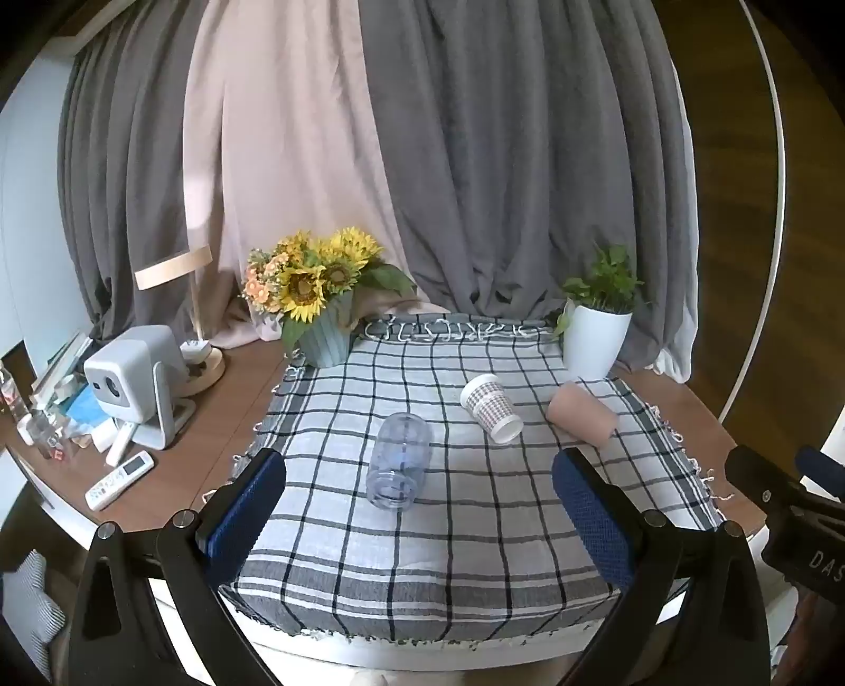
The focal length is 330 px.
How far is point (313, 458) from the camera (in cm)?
43.5
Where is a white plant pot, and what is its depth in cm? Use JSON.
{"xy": [594, 336], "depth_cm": 54.7}
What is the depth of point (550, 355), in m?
0.684
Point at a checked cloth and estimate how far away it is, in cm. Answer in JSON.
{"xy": [488, 555], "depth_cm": 30.5}
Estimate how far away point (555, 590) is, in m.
0.256
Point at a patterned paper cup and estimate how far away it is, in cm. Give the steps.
Position in the image: (485, 401)
Endpoints: (470, 380), (518, 434)
Apparent size = sqrt((518 - 470)**2 + (434 - 380)**2) = 72 px
True size ~ 10.9 cm
Distance = focal length * true size / apparent size = 330 * 10.9 / 72 = 50.0 cm
